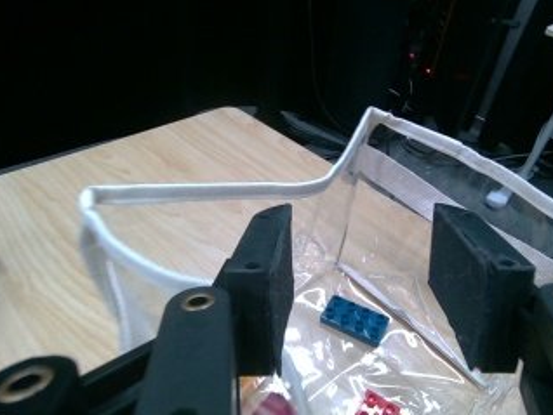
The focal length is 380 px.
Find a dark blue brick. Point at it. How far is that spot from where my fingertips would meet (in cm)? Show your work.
Where the fingertips would meet: pixel (361, 228), depth ~ 11.2 cm
Dark blue brick: pixel (348, 316), depth ~ 37.5 cm
Ahead = object depth - fingertip depth = 37.5 - 11.2 = 26.3 cm
Right of the fingertips ~ 0.8 cm
Down from the fingertips ~ 10.3 cm
Straight-line distance = sqrt(ahead**2 + right**2 + down**2) = sqrt(26.3**2 + 0.8**2 + 10.3**2) = 28.3 cm
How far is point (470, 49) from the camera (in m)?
1.812
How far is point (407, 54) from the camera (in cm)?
185.9
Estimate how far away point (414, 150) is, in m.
0.297
